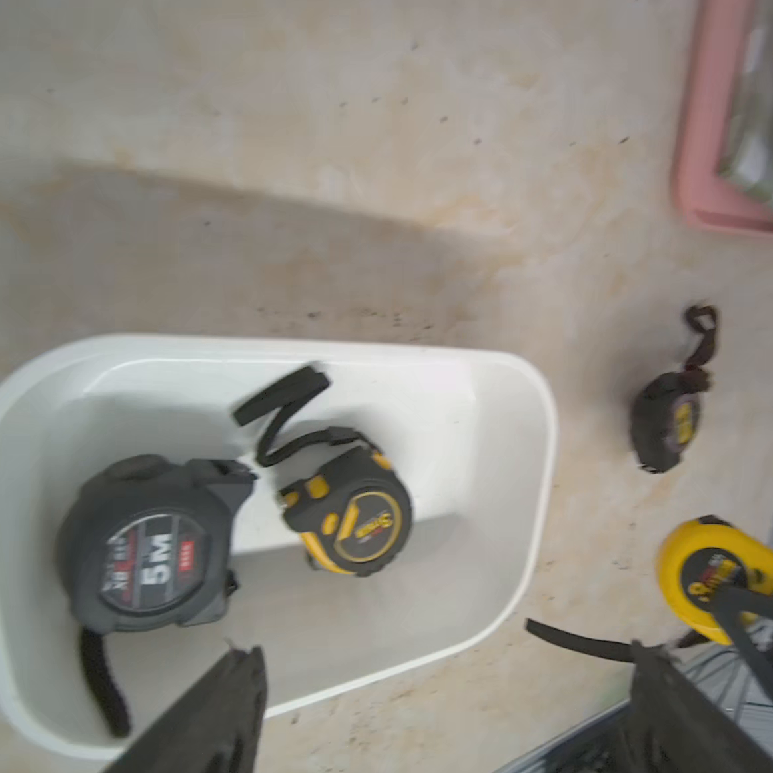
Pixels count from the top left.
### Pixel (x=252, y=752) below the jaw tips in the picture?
yes

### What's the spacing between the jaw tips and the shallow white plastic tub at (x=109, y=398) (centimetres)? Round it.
19 cm

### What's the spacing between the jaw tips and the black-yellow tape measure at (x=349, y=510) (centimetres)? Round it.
14 cm

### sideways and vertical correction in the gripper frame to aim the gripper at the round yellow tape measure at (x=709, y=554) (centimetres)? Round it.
15 cm to the right and 8 cm down

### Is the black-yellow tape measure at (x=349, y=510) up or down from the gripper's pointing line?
down

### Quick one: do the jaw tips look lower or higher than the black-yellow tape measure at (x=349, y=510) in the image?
lower

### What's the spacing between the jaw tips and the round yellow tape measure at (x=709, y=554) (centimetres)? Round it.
21 cm

